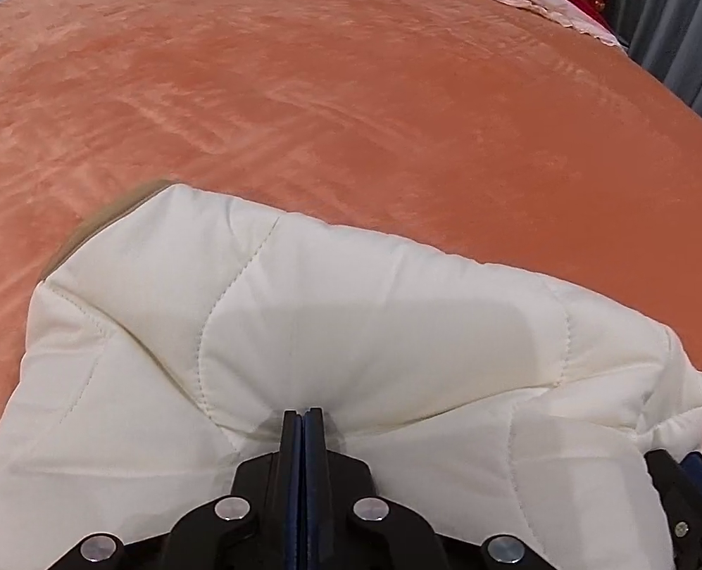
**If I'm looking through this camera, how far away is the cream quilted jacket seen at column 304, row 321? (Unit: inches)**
around 4.7 inches

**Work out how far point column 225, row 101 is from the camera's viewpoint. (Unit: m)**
around 0.302 meters

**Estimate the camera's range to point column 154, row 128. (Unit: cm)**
around 26.8 centimeters

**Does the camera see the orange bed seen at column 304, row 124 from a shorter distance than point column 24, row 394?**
no

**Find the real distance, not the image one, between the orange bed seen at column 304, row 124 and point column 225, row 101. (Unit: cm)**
around 6.8 centimeters

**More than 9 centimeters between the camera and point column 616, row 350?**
yes

